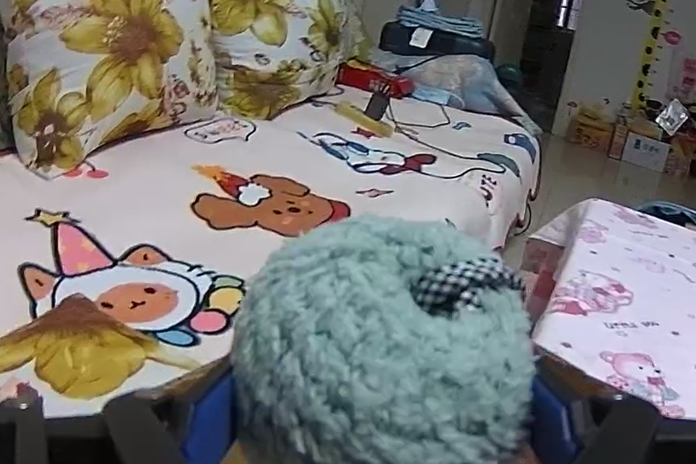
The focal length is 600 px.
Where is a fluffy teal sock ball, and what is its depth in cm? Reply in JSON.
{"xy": [378, 367], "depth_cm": 10.1}
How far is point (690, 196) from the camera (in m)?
2.95
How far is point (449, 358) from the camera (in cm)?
10.3
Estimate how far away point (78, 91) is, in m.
0.77
